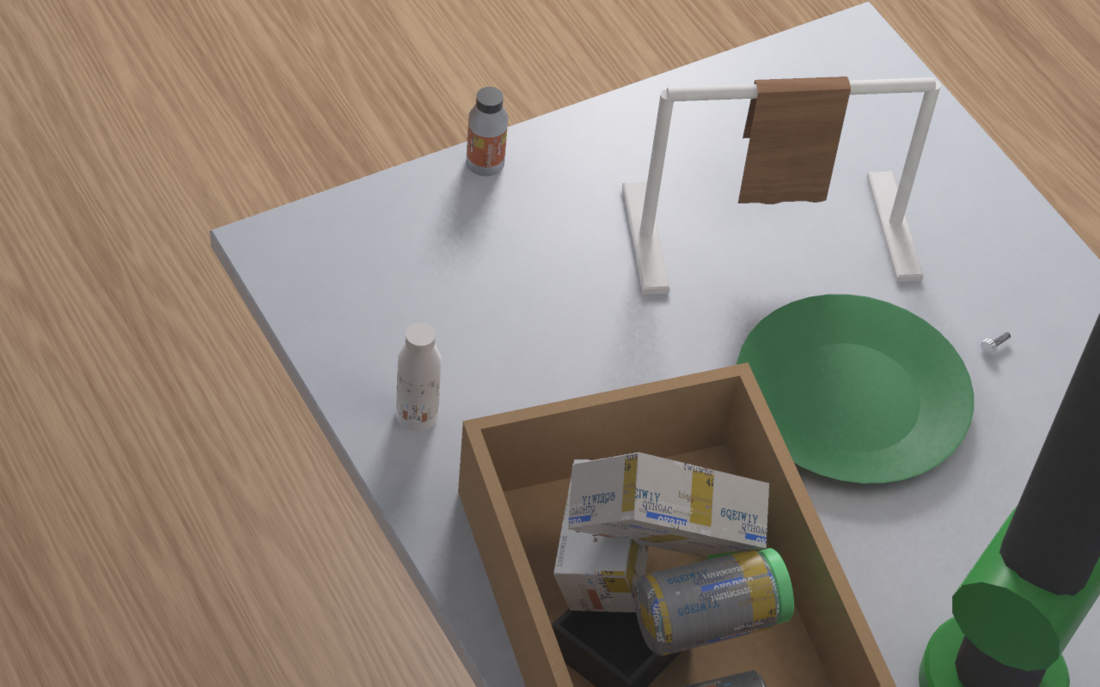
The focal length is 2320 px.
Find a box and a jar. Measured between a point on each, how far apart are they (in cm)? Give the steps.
Box: at (669, 505), depth ≈ 211.1 cm
Jar: at (713, 600), depth ≈ 213.8 cm
Gap across the image ≈ 9.9 cm
Depth gap = 213.8 - 211.1 = 2.7 cm
Straight-line distance = √(gap across the image² + depth gap²) = √(9.9² + 2.7²) = 10.3 cm
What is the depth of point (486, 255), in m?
2.571
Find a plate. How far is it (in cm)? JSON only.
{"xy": [860, 387], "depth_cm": 248.5}
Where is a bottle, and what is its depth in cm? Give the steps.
Position in the image: (418, 379)
Edges: (397, 376), (439, 377)
Size in the image = √((439 - 397)² + (377 - 376)²) = 42 px
Physical size ≈ 4.3 cm
Depth = focal length × physical size / size in the image = 2320 × 4.3 / 42 = 237.5 cm
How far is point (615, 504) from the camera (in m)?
2.108
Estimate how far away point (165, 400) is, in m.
3.272
